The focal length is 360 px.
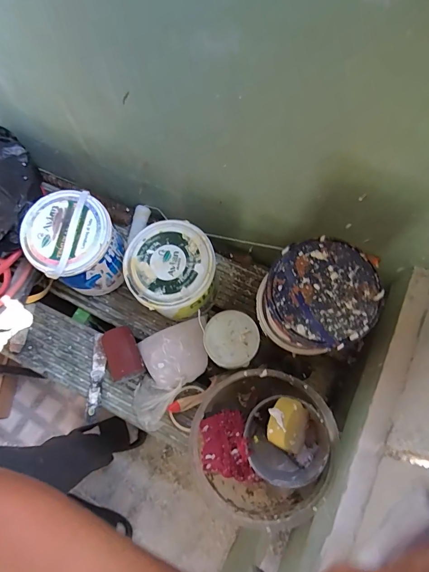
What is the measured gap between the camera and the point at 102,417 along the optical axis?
1273mm

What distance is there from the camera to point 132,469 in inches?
49.00

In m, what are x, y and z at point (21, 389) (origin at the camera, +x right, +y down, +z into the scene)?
(-0.715, 0.385, 1.325)

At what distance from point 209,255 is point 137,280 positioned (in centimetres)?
14.9

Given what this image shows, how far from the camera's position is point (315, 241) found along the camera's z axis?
503 millimetres

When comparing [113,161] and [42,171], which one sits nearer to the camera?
[113,161]

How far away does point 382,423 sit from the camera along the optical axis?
1.758 feet

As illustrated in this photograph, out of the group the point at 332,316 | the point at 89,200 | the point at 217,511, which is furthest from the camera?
the point at 217,511

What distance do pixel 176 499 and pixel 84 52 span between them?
50.79 inches

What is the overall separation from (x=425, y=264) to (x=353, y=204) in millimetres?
166

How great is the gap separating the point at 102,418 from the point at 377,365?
3.334ft

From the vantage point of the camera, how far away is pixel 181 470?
124.5 cm

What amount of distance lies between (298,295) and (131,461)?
1.05 meters

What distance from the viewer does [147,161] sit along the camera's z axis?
27.87 inches

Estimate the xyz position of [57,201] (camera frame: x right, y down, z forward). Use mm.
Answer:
(-322, -174, 734)

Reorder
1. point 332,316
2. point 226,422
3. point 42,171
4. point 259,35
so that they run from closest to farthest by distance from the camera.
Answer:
point 259,35
point 332,316
point 226,422
point 42,171

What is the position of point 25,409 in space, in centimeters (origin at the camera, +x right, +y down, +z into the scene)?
(-69.0, 45.1, 130.2)

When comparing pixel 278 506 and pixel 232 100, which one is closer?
pixel 232 100

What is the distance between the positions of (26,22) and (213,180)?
412 mm

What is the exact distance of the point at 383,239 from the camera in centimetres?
59.7

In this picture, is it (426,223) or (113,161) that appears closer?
(426,223)

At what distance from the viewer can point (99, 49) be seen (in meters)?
0.67

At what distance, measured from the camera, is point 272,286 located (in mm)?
499
